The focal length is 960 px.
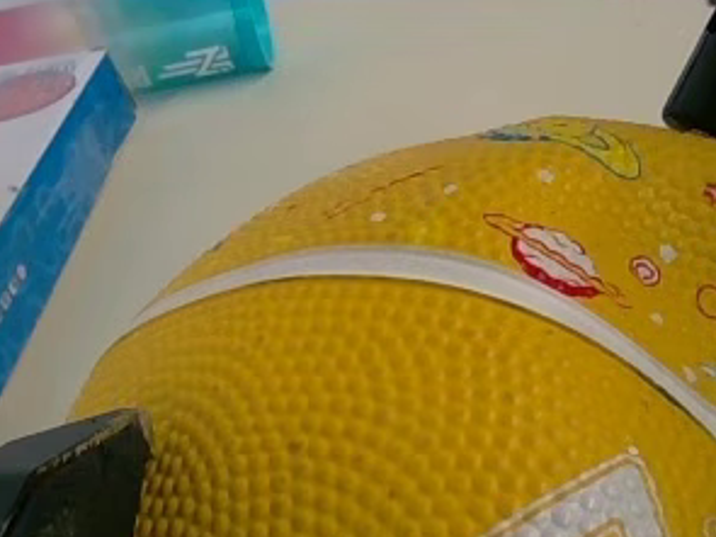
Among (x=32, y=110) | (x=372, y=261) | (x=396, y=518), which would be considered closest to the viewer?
(x=396, y=518)

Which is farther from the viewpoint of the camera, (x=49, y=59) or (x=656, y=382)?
(x=49, y=59)

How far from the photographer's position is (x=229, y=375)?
0.339ft

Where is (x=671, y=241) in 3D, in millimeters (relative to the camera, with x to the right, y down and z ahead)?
(38, -3, 114)

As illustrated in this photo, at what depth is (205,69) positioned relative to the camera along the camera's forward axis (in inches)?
21.77

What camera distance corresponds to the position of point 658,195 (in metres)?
0.120

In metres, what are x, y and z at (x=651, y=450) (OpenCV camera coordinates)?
(0.028, 0.017, 0.090)

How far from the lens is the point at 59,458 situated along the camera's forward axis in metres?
0.082

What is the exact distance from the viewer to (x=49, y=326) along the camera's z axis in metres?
0.391

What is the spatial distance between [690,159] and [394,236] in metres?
0.043

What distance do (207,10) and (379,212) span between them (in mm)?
450

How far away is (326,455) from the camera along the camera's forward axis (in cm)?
9.0

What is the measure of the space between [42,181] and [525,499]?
368 mm

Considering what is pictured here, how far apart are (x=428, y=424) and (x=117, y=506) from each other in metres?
0.031

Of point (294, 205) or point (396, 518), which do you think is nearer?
point (396, 518)

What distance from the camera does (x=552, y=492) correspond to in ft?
0.275

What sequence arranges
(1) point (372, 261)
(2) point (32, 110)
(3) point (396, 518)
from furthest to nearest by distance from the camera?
(2) point (32, 110), (1) point (372, 261), (3) point (396, 518)

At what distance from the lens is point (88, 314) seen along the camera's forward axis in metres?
0.393

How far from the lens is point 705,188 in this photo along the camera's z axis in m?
0.121

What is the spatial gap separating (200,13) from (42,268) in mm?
199

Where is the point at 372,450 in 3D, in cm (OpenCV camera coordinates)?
(0.1, 1.7, 8.8)

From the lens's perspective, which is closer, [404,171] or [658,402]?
[658,402]

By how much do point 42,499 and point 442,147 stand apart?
0.246ft
